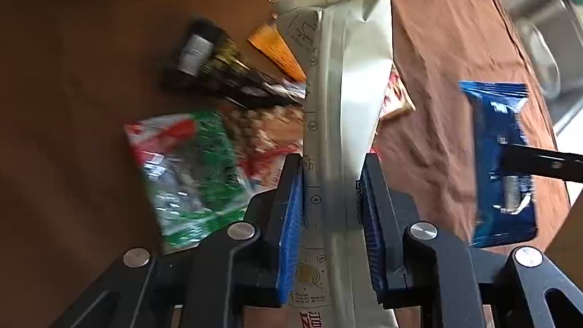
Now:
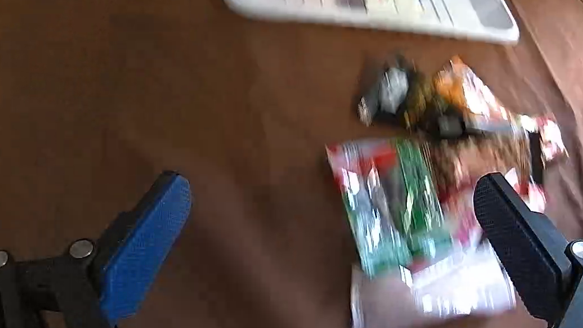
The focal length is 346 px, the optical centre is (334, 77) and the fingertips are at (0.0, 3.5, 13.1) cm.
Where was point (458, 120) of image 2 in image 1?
[265, 86]
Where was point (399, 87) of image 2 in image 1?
[199, 54]
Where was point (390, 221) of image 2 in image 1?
[196, 198]
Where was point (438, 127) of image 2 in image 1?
[243, 95]
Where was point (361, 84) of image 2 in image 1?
[174, 50]
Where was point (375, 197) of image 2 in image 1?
[179, 174]
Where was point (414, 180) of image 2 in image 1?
[214, 154]
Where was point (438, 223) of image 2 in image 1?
[244, 195]
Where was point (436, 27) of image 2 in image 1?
out of view
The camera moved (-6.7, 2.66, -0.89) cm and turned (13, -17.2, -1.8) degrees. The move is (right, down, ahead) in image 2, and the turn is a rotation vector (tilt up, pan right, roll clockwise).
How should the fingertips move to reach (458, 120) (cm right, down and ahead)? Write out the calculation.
In image 1: (265, 86)
Lens distortion: too large to triangulate
Depth by eye ≈ 23.8 cm
Right of the camera ≈ 9.0 cm
Down from the camera ≈ 3.1 cm
Offset = (right, down, depth) - fingertips = (9.0, 3.1, 23.8) - (0.0, 3.5, 13.1) = (9.0, -0.4, 10.7) cm
Would closing now pinch that exact spot? no
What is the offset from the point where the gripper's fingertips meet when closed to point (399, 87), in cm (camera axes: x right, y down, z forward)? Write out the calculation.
In image 1: (199, 54)
Lens distortion: small
Without the rotation = (199, 54) rotated by (-13, 17.2, 1.8) degrees = (308, 130)
Parallax in x = 308 - 399 = -91 px
Pixels from centre = 308 - 334 = -26 px
Depth = (focal length · move right - pixels from centre · move ahead) / parallax = (346 · (-6.7) - (-26) · (-0.89)) / (-91) = (-2318.2 - 23.14) / (-91) = -2341.34 / (-91) = 25.7 cm
Right of the camera = (x - centre x) · depth / focal length = (399 - 334) · 25.7 / 346 = 4.8 cm
Down from the camera = (y - centre y) · depth / focal length = (87 - 77) · 25.7 / 346 = 0.7 cm
Offset = (right, down, depth) - fingertips = (4.8, 0.7, 25.7) - (0.0, 3.5, 13.1) = (4.8, -2.8, 12.6) cm
Would closing now pinch that exact spot? no
